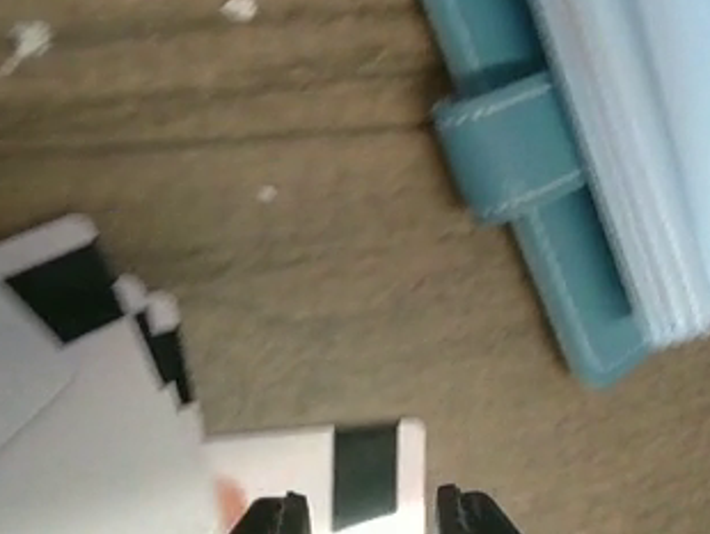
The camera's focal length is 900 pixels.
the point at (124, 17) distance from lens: 13.5 centimeters
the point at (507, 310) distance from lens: 16.8 centimeters
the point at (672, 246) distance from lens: 15.6 centimeters
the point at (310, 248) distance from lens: 15.1 centimeters
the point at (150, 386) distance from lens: 13.7 centimeters
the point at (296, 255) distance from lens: 15.0 centimeters
